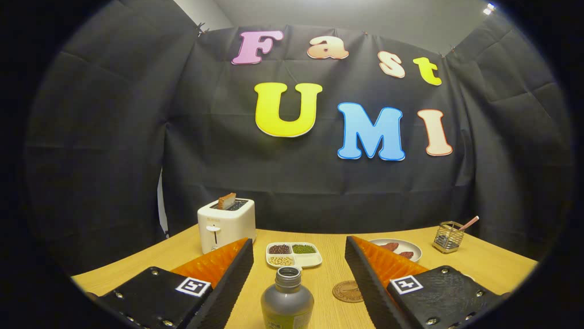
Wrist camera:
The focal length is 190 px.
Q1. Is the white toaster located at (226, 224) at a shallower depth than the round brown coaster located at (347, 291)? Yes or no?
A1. No

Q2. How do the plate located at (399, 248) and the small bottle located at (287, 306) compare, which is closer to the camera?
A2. The small bottle

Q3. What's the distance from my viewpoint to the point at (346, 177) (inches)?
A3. 29.4 inches

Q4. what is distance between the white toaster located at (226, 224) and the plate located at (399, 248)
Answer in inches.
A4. 19.3 inches

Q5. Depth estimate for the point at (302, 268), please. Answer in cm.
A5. 38.7 centimeters

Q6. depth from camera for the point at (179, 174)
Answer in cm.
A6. 74.4 centimeters

